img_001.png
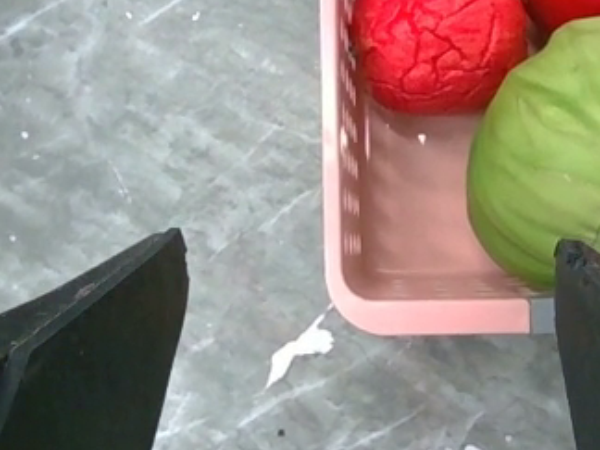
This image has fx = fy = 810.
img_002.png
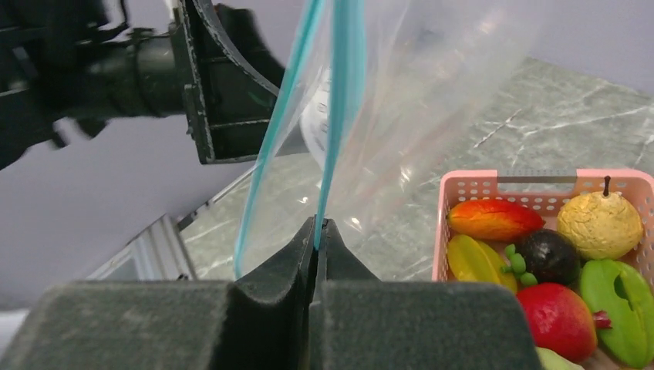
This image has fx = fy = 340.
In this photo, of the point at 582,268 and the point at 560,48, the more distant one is the point at 560,48.
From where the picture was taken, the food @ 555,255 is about 34.4 cm away.
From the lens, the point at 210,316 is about 3.2 cm away.
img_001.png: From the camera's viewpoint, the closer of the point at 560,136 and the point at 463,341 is the point at 560,136.
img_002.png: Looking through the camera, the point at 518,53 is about 59.5 cm away.
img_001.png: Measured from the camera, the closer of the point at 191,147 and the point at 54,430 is the point at 54,430.
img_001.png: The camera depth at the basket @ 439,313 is 25.7 cm.
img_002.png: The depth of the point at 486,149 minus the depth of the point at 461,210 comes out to 11.8 cm.
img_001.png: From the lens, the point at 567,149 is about 23.4 cm away.
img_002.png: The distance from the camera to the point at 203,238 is 61.3 cm.
